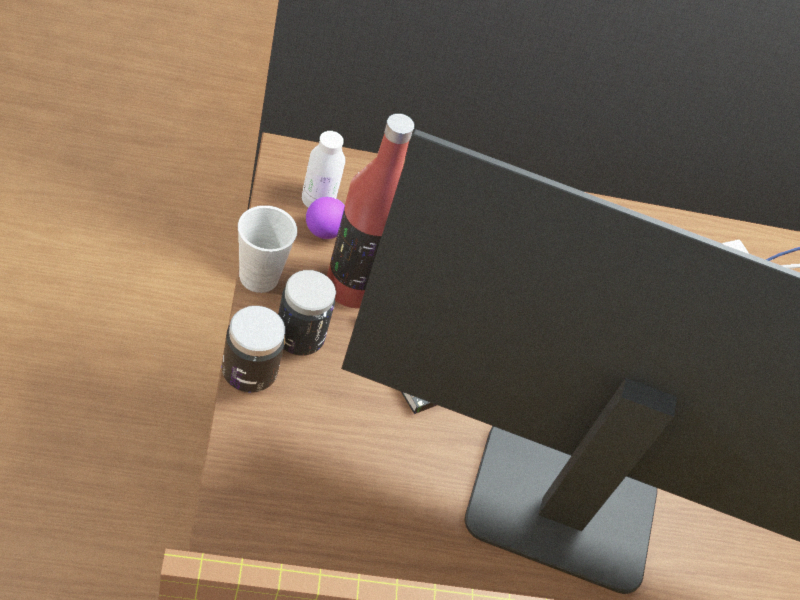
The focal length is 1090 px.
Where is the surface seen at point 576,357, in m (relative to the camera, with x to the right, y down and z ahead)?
(0.177, 0.058, 1.098)

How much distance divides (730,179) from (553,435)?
2.922 ft

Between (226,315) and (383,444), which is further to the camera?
(226,315)

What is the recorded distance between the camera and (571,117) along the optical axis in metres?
1.817

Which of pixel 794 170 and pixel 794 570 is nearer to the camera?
pixel 794 570

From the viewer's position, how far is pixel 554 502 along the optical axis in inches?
49.67

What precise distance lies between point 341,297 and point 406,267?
357 millimetres

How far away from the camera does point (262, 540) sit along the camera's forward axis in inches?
47.75

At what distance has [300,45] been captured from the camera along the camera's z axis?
67.87 inches

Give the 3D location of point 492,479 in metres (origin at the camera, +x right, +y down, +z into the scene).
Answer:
(0.111, 0.215, 1.308)

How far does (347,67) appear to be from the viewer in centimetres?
175.5

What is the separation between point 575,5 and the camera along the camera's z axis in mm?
1638

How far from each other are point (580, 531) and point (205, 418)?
0.928 metres

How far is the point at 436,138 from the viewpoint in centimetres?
94.2

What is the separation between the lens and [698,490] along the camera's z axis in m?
1.207

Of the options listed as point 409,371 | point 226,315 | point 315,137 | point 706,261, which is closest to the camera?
point 706,261

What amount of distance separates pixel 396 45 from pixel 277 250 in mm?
532

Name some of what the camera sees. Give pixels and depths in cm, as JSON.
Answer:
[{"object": "cup", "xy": [265, 235], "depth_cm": 140.2}, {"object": "jar", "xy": [306, 311], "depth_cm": 129.1}]
